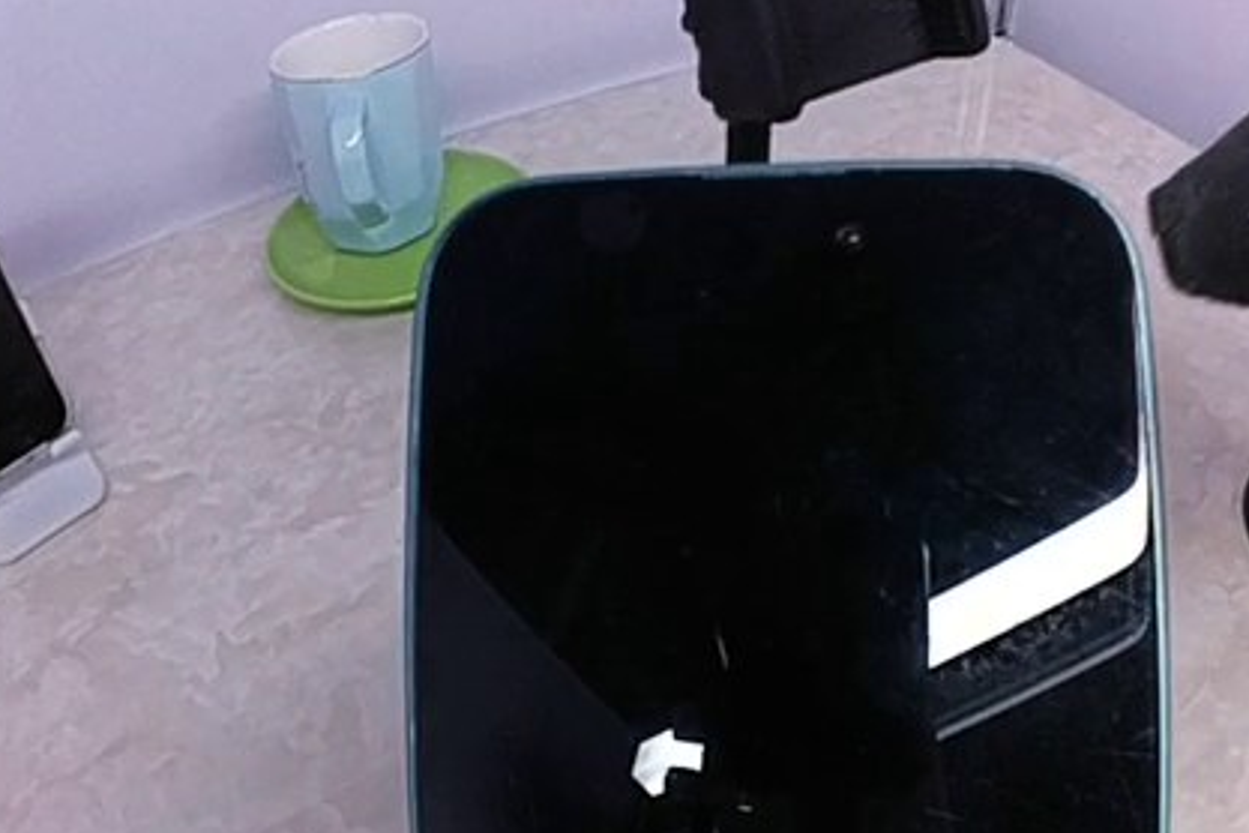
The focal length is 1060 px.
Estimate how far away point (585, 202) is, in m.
0.099
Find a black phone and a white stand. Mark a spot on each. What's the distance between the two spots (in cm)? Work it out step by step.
Black phone: pixel (789, 675), depth ≈ 9.2 cm
White stand: pixel (49, 489), depth ≈ 39.8 cm
Offset in the image plane ≈ 32.7 cm
Depth offset = 39.8 - 9.2 = 30.6 cm
Straight-line distance = sqrt(offset in the image plane^2 + depth offset^2) = sqrt(32.7^2 + 30.6^2) = 44.8 cm
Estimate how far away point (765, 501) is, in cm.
9.5
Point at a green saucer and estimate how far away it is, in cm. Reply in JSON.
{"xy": [310, 271], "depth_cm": 51.0}
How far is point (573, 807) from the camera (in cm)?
9.1
